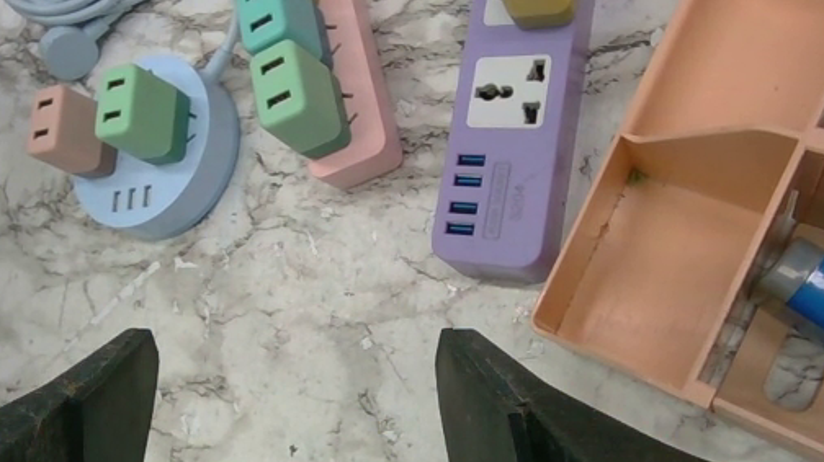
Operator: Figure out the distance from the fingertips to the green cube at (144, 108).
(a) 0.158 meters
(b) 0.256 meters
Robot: b
